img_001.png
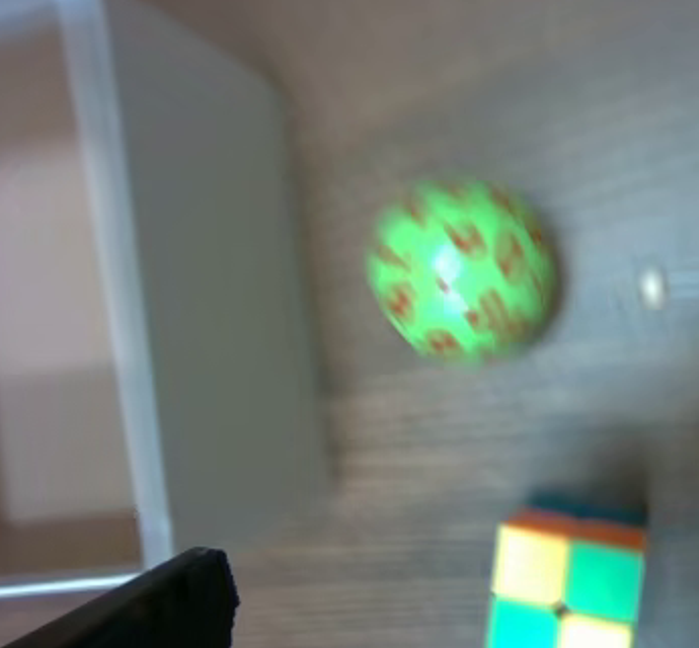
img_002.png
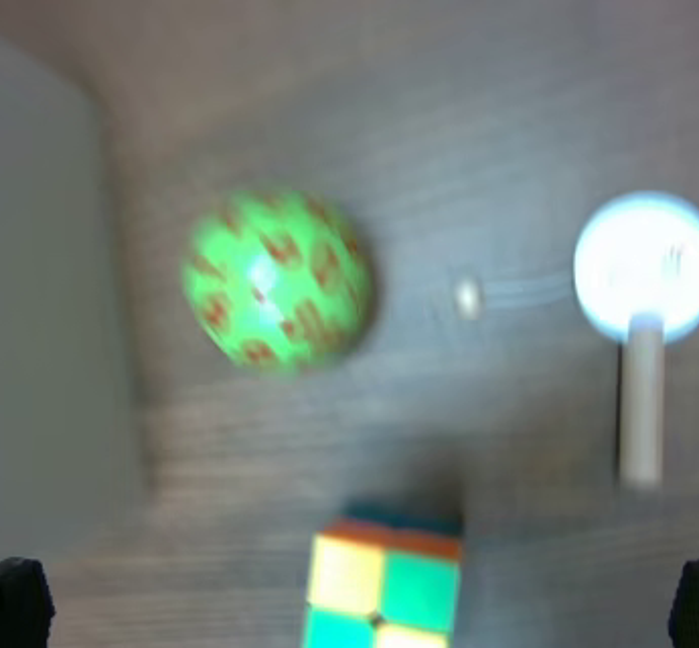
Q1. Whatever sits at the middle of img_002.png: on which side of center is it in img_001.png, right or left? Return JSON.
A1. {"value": "right"}

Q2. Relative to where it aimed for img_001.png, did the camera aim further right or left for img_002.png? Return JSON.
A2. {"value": "right"}

